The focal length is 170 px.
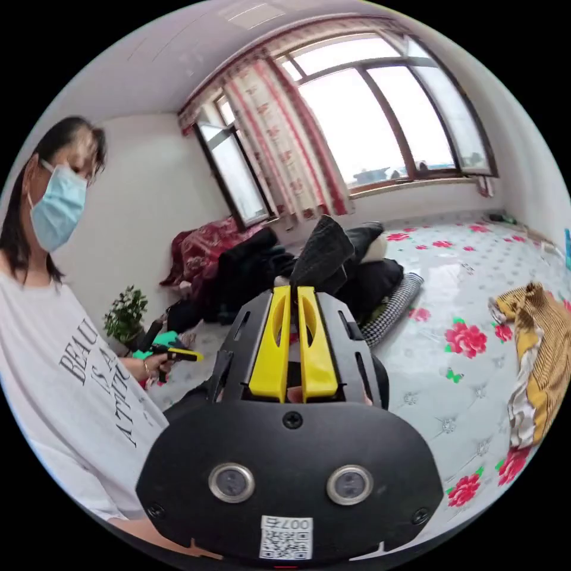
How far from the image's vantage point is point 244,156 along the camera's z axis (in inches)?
54.46

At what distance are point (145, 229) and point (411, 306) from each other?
193.9 centimetres

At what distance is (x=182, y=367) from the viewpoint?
0.62 meters

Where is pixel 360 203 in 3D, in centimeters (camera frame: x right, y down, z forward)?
(64.1, -75.6, 124.9)

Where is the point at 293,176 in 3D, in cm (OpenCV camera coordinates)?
(6.0, -101.8, 128.9)

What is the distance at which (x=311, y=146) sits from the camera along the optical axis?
1.07 meters

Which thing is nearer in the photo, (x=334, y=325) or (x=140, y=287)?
(x=334, y=325)

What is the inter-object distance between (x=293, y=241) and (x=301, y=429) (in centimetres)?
167.4

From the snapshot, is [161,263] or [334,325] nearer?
[334,325]

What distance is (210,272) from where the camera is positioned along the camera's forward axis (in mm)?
695

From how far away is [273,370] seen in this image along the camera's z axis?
0.07m

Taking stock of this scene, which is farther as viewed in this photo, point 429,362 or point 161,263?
point 161,263

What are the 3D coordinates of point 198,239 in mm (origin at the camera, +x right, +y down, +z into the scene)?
(-748, -431, 1257)

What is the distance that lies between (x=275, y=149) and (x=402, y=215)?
126.9 cm

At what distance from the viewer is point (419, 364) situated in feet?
1.03

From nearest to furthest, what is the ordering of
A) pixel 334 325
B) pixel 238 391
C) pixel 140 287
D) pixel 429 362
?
pixel 238 391 → pixel 334 325 → pixel 429 362 → pixel 140 287

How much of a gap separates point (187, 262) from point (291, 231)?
1.00m

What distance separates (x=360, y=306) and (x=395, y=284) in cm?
17.3

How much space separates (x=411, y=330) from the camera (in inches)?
16.04

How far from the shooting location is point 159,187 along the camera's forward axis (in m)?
1.17

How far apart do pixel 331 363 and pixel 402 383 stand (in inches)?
15.08

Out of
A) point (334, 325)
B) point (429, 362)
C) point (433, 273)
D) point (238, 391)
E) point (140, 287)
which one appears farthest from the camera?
point (140, 287)

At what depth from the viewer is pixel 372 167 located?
1179mm
